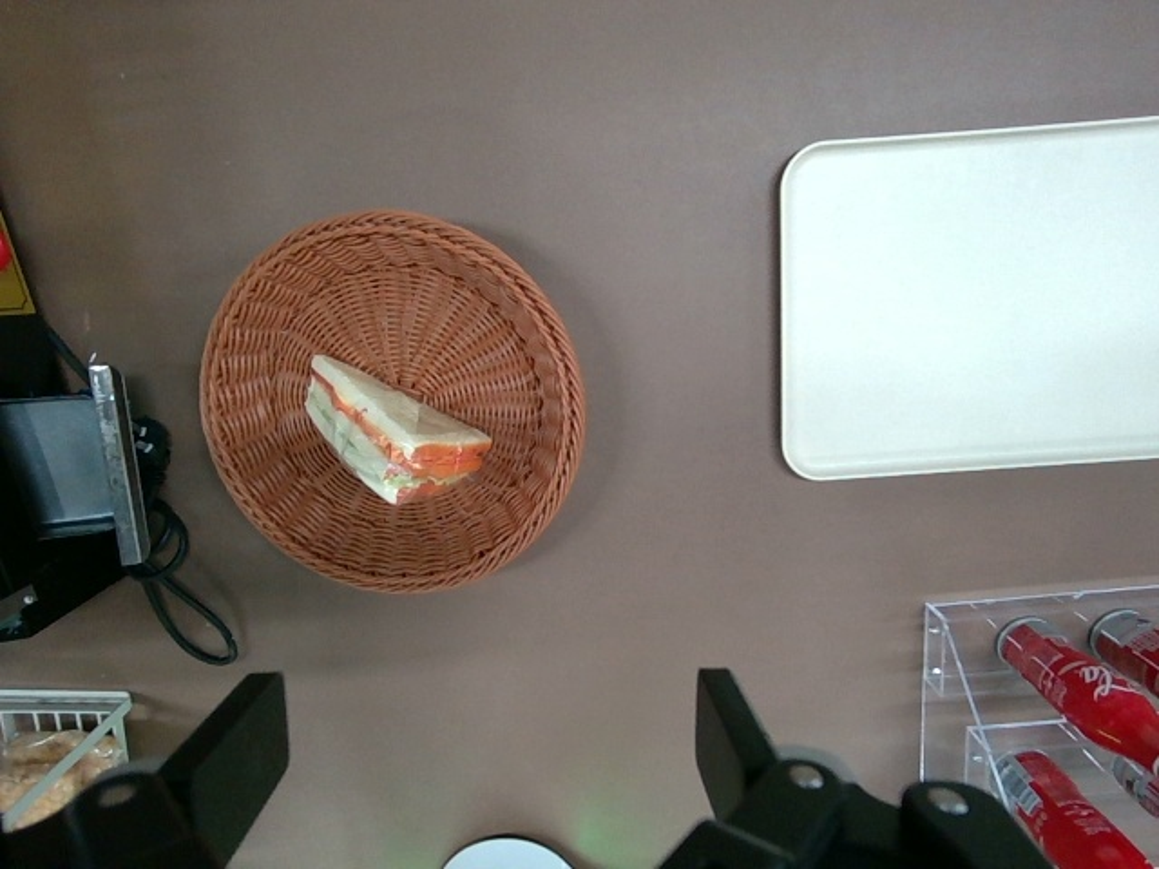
which way does the tray at (971, 272) need to move to get to the basket at (395, 294)? left or right? Answer: left
How must the tray at (971, 272) translate in the camera frame (left/right, up/down, forward/back) to arrive where the plastic-wrapped sandwich at (404, 448) is? Use millimeters. No need to be exact. Positive means right and up and forward. Answer: -425, -139, -87
Regarding the picture, is the plastic-wrapped sandwich down or up from the basket at (395, 294)? Answer: down
From what you can see, is the basket at (395, 294) too wide to fit between fingers opened to 600 mm? Answer: no
